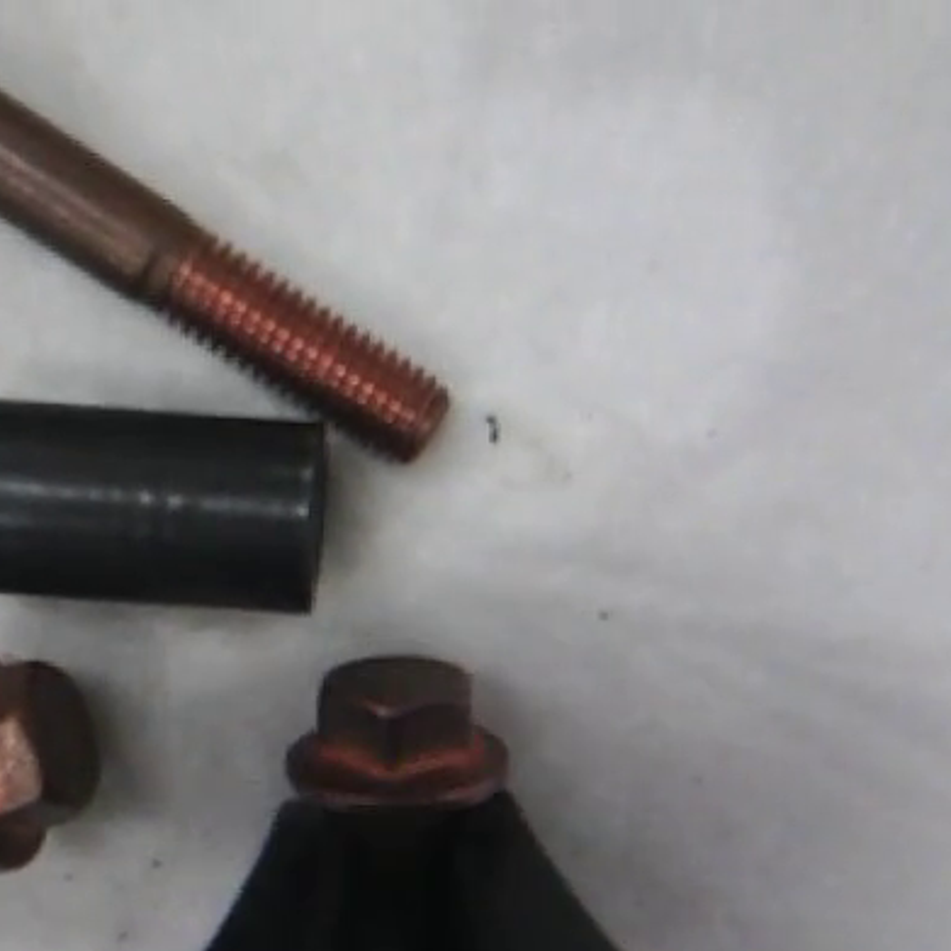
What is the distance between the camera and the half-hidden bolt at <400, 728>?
about 10.1 cm
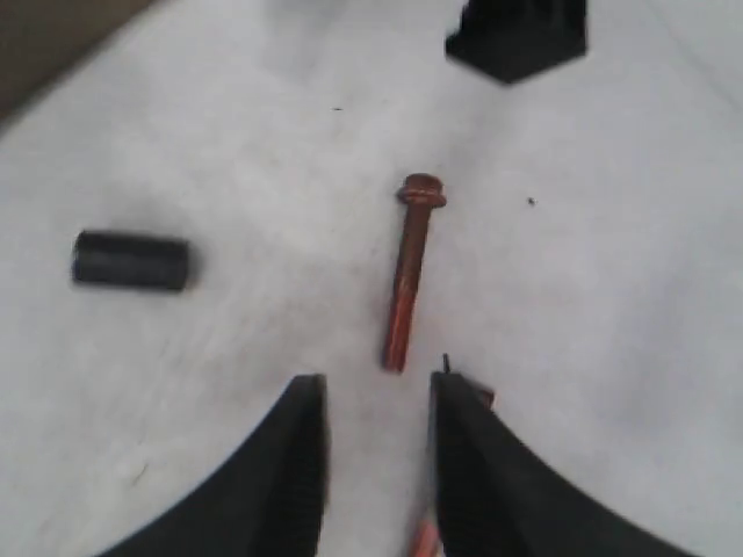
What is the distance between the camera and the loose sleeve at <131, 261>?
about 19.0 cm
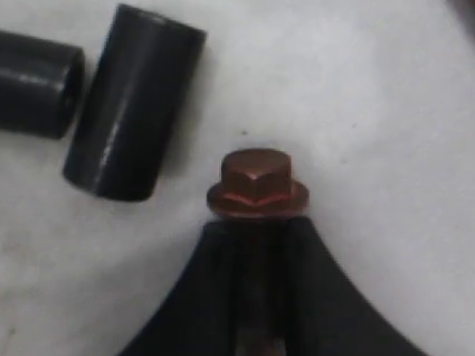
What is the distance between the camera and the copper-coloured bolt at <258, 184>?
about 10.0 cm
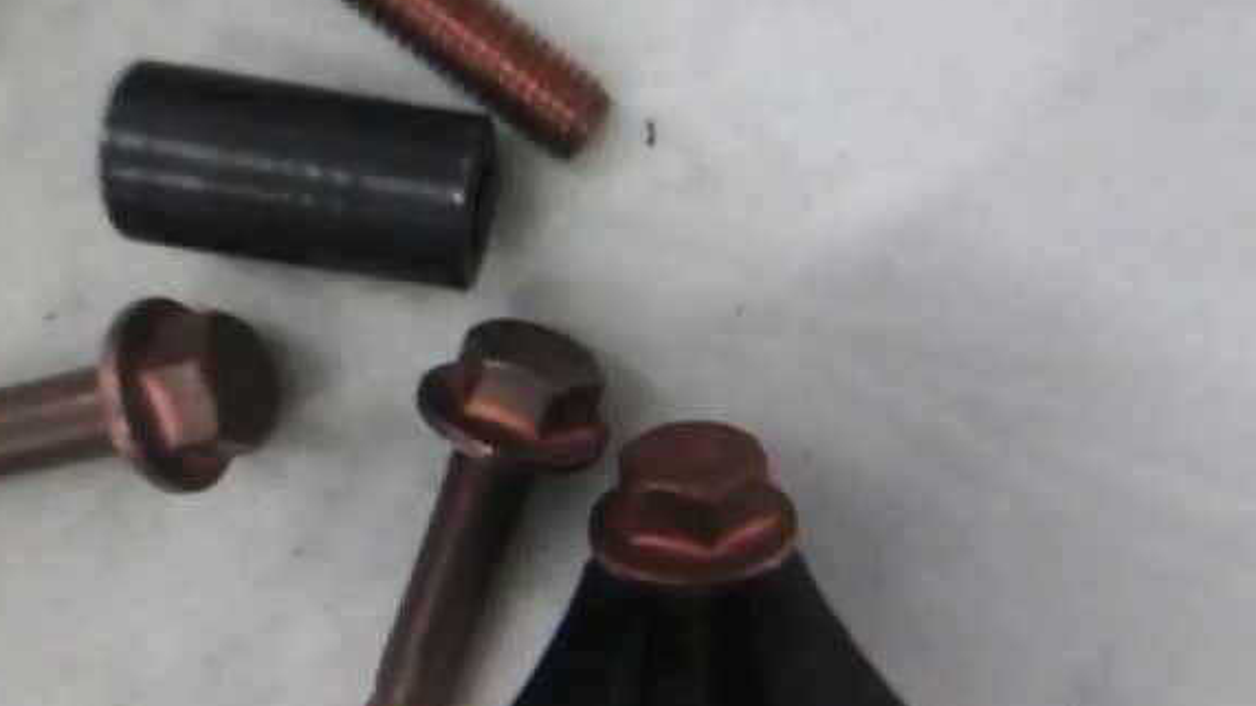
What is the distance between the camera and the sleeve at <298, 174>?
about 9.8 cm
